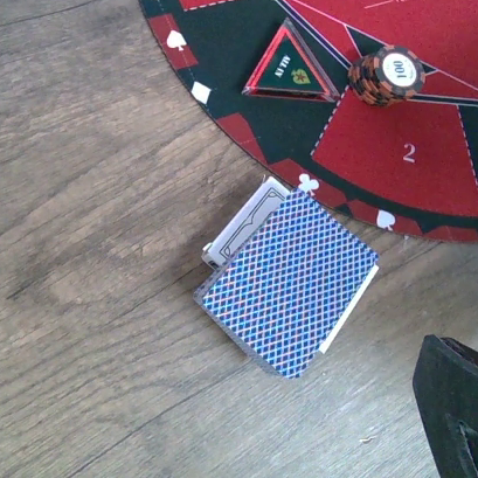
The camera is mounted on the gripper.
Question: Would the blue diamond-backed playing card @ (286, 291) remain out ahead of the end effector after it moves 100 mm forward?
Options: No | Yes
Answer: Yes

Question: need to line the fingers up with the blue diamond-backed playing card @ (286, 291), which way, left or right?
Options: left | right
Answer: right

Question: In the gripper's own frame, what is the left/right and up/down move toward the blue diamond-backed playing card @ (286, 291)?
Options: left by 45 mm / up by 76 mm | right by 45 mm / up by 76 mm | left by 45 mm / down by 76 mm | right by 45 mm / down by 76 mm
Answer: right by 45 mm / down by 76 mm

